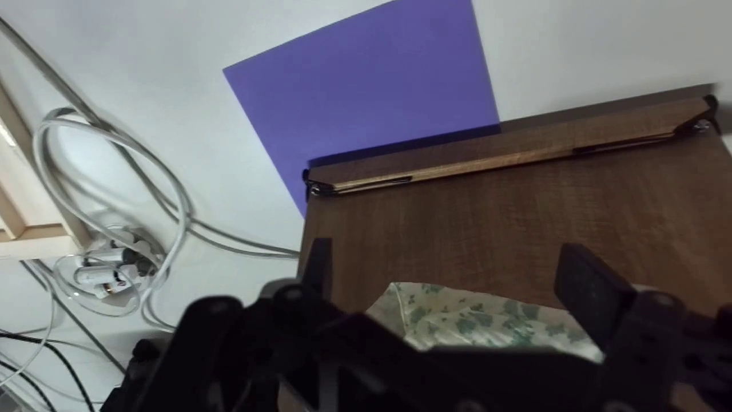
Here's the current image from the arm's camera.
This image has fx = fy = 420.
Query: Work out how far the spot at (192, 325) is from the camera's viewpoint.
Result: Around 0.100 metres.
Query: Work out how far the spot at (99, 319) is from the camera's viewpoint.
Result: Around 0.732 metres.
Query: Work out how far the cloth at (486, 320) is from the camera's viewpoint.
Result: Around 0.317 metres.
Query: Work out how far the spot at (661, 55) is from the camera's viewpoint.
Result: Around 0.383 metres.
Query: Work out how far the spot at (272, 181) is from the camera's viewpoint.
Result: Around 0.519 metres.
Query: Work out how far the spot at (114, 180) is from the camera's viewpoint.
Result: Around 0.551 metres.
